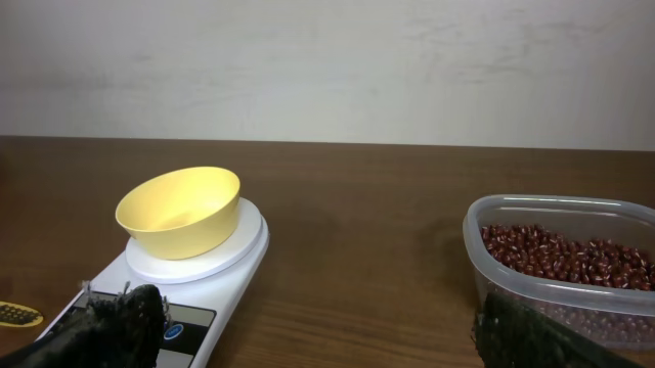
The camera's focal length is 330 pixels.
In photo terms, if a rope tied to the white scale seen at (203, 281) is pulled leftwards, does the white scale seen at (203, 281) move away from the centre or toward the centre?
away from the centre
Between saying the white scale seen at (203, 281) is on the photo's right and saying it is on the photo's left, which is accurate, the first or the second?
the second
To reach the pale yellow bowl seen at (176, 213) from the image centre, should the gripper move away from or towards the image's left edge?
towards
